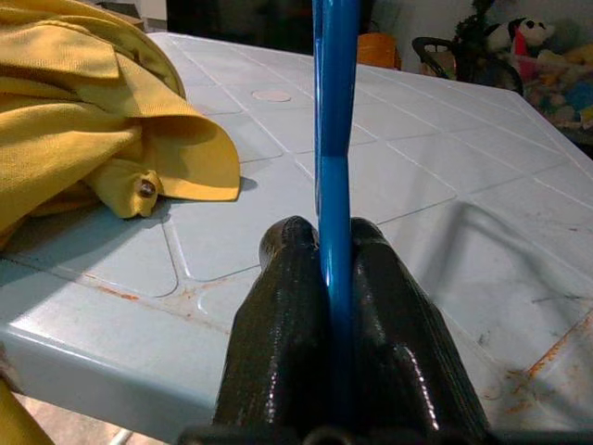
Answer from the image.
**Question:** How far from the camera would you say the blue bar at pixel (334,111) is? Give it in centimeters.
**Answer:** about 8.0 centimeters

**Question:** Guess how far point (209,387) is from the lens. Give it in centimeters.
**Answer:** about 12.9 centimeters

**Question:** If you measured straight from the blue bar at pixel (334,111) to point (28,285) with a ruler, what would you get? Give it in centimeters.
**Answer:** about 14.8 centimeters

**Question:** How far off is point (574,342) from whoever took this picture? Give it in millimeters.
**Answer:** about 177 millimeters

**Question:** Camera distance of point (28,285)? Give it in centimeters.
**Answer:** about 15.5 centimeters

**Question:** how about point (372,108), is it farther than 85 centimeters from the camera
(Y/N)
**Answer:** N

